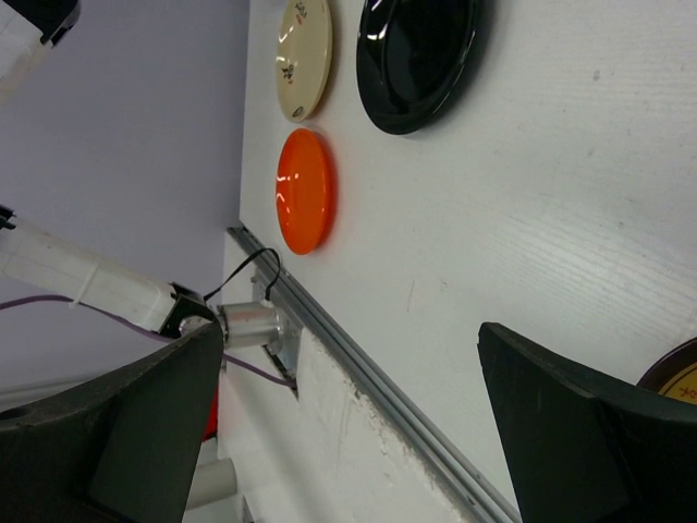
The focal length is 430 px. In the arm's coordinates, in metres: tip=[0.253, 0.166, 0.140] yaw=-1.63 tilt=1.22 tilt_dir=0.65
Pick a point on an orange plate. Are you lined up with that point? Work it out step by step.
Orange plate: at (306, 177)
Where the gripper would land if lowered vertically: (602, 298)
Error right in the image ~ -0.354 m
Error up in the image ~ 0.110 m
Image right, in the arm's axes = (cos(yaw), sin(yaw)) = (cos(-1.63), sin(-1.63)) = (-0.059, -0.998)
Image up, in the arm's axes = (-sin(yaw), cos(yaw)) = (0.998, -0.059)
Move = error right * image right + error up * image up = -0.354 * (-0.059, -0.998) + 0.110 * (0.998, -0.059) = (0.131, 0.347) m
New position = tip + move = (0.253, 0.166) + (0.131, 0.347) = (0.384, 0.513) m
Distance to move = sqrt(0.131**2 + 0.347**2) = 0.371 m
Lined up (within 0.02 m)? 0.371 >= 0.02, so no
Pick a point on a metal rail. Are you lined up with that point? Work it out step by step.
Metal rail: at (447, 462)
Where the gripper would land if lowered vertically: (602, 298)
Error right in the image ~ -0.123 m
Error up in the image ~ -0.146 m
Image right, in the arm's axes = (cos(yaw), sin(yaw)) = (cos(-1.63), sin(-1.63)) = (-0.059, -0.998)
Image up, in the arm's axes = (-sin(yaw), cos(yaw)) = (0.998, -0.059)
Move = error right * image right + error up * image up = -0.123 * (-0.059, -0.998) + (-0.146) * (0.998, -0.059) = (-0.138, 0.131) m
New position = tip + move = (0.253, 0.166) + (-0.138, 0.131) = (0.115, 0.297) m
Distance to move = sqrt((-0.138)**2 + 0.131**2) = 0.190 m
Lined up (within 0.02 m)? 0.190 >= 0.02, so no
